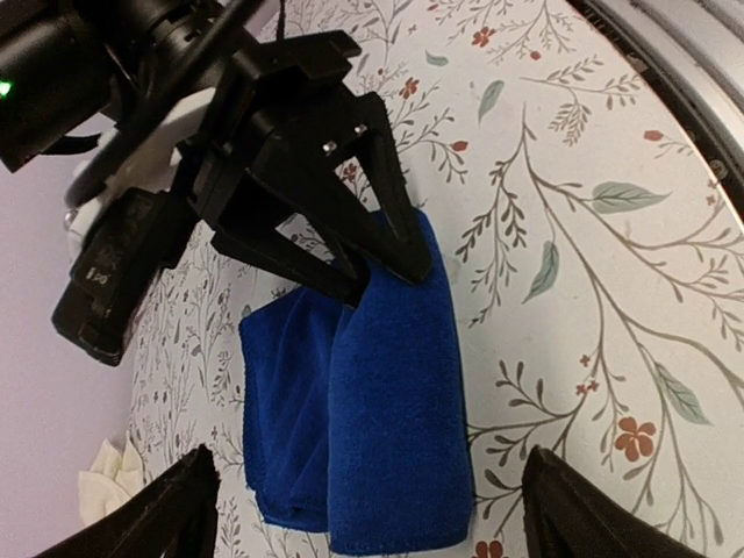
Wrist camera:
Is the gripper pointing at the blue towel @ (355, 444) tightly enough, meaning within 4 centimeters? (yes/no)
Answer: Yes
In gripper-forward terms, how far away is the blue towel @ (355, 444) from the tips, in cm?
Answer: 3.0 centimeters
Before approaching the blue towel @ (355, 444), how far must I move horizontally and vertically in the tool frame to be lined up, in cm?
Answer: Left 0.5 centimeters; down 2.4 centimeters
